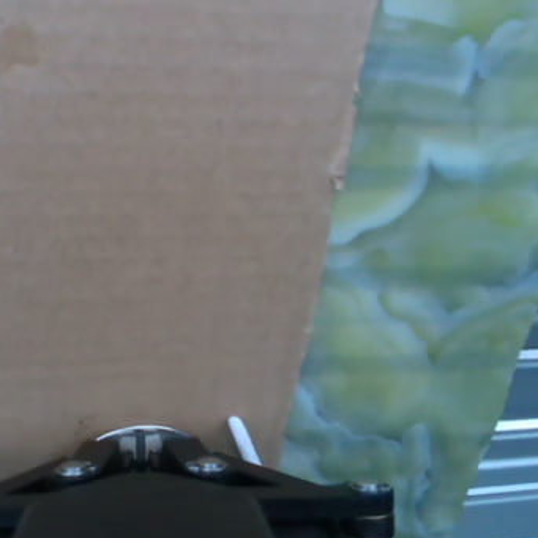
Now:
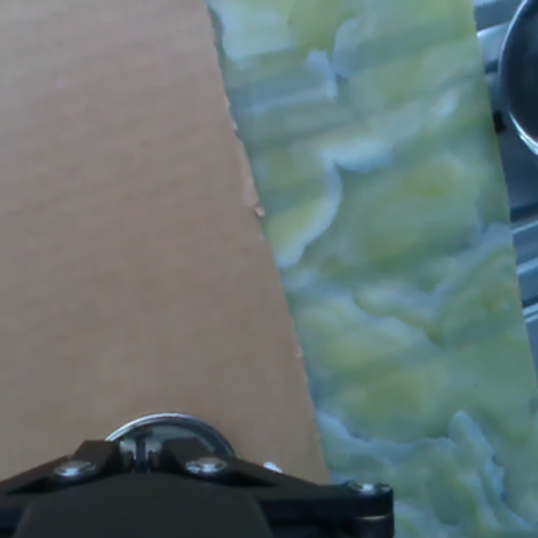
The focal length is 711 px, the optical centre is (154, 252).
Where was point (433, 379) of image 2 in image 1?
[411, 389]
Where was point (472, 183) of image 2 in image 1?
out of view
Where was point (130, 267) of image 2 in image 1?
[188, 194]
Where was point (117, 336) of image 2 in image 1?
[146, 257]
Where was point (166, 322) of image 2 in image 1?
[199, 259]
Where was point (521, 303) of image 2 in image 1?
[521, 349]
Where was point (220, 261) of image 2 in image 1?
[277, 218]
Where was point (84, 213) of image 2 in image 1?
[166, 123]
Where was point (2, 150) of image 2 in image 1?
[109, 22]
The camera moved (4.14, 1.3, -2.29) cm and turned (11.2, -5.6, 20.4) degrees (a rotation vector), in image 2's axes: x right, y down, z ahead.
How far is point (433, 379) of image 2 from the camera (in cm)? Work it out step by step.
Same point in image 1: (411, 389)
Lens distortion: small
Without the rotation = (411, 389) rotated by (-11.2, 5.6, -20.4) degrees = (567, 424)
Disparity in x = 567 - 433 = 134 px
Pixels from centre = 567 - 154 = 413 px
Depth = (focal length * move right - pixels from centre * move ahead) / disparity = (711 * 4.14 - 413 * (-2.29)) / 134 = (2943.54 - (-945.77)) / 134 = 3889.31 / 134 = 29.0 cm
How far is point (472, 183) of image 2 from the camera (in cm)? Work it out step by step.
Same point in image 1: out of view, so can't triangulate
Estimated depth ~ 27.1 cm
